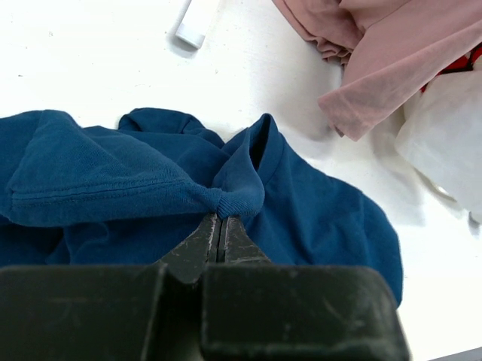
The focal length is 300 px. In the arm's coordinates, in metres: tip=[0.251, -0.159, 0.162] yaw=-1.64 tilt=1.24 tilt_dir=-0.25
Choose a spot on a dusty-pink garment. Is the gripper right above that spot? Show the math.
Dusty-pink garment: pixel (397, 43)
Spot straight below the gripper: (156, 244)
Gap right in the image ≈ 0.194 m
Gap up in the image ≈ 0.199 m
Image right, in the arm's axes = (cos(yaw), sin(yaw)) = (cos(-1.64), sin(-1.64)) = (-0.069, -0.998)
Image up, in the arm's axes = (-sin(yaw), cos(yaw)) = (0.998, -0.069)
Move = gap right × image right + gap up × image up = 0.194 × (-0.069, -0.998) + 0.199 × (0.998, -0.069) = (0.185, -0.207) m
Target = tip + move = (0.251, -0.159) + (0.185, -0.207) = (0.436, -0.366) m
Distance to move = √(0.185² + (-0.207)²) = 0.278 m
Lined up (within 0.02 m)? 0.278 ≥ 0.02, so no
